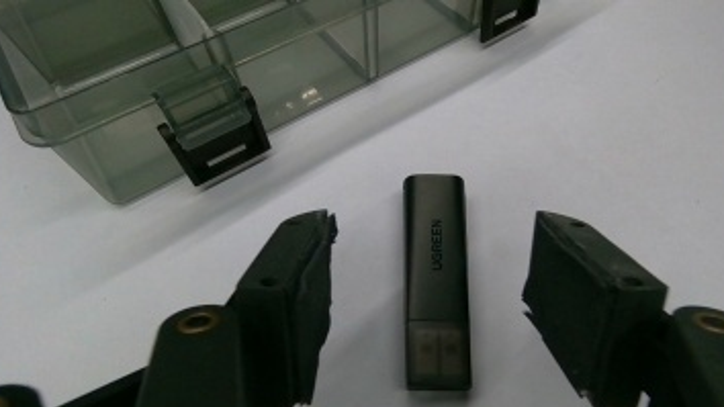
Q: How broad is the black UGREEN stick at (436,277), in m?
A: 0.016
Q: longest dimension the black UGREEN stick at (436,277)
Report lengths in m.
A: 0.061
